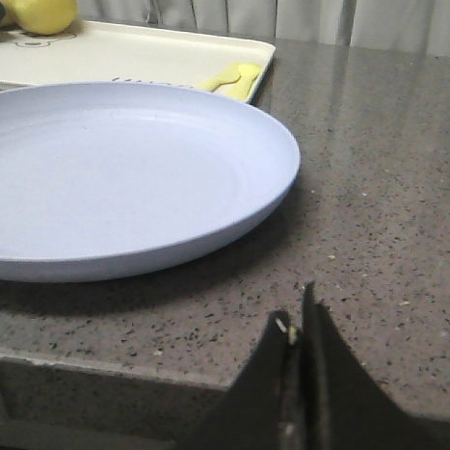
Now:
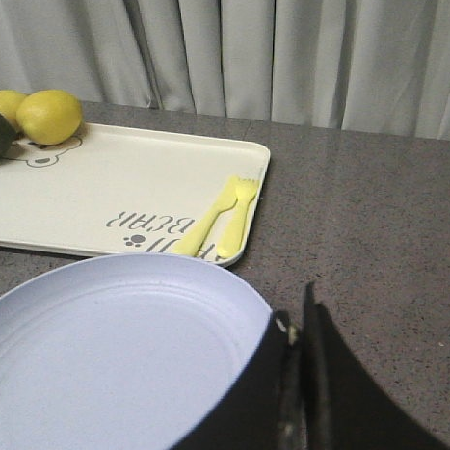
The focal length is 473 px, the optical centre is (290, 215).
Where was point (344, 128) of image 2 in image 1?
[352, 45]
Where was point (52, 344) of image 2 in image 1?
[33, 155]
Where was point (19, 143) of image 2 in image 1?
[10, 32]
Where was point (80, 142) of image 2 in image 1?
[74, 36]
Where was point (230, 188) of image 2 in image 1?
[233, 66]
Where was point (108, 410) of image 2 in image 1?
[94, 202]
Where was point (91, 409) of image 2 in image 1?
[74, 200]
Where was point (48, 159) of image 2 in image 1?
[39, 43]
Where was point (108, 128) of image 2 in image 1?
[103, 25]
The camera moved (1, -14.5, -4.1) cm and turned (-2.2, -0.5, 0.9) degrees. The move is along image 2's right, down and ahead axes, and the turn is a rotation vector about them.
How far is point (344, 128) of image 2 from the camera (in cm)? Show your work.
In image 1: (352, 45)
Lens distortion: small
Corrected for the turn = (352, 45) rotated by (2.2, 0.5, -0.9) degrees = (354, 23)
Parallax in y = 23 - 128 = -105 px
Pixels from centre = 23 - 215 = -192 px
Depth = (focal length * move down - pixels from centre * move ahead) / parallax = (473 * (-14.5) - (-192) * (-4.1)) / (-105) = (-6858.5 - 787.2) / (-105) = -7645.7 / (-105) = 72.8 cm
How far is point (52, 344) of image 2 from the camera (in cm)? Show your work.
In image 1: (33, 155)
Lens distortion: small
Corrected for the turn = (33, 155) rotated by (2.2, 0.5, -0.9) degrees = (36, 141)
Parallax in y = 141 - 344 = -203 px
Pixels from centre = 141 - 215 = -74 px
Depth = (focal length * move down - pixels from centre * move ahead) / parallax = (473 * (-14.5) - (-74) * (-4.1)) / (-203) = (-6858.5 - 303.4) / (-203) = -7161.9 / (-203) = 35.3 cm
